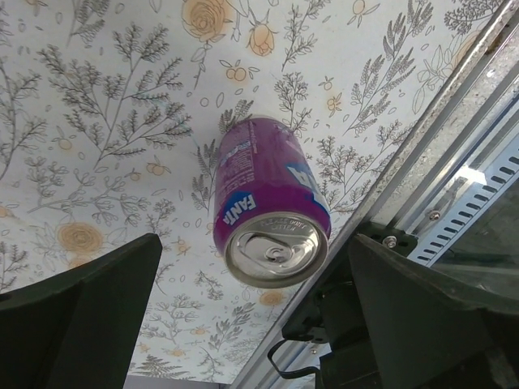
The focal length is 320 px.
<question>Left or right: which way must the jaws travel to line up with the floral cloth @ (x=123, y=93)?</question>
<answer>left</answer>
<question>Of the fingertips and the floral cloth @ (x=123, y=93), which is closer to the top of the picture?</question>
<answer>the floral cloth @ (x=123, y=93)</answer>
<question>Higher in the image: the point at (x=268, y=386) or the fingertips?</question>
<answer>the fingertips</answer>
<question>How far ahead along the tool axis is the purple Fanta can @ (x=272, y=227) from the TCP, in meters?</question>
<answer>about 0.006 m</answer>
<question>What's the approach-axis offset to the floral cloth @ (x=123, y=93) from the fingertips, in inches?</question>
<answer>about 4.5 in</answer>
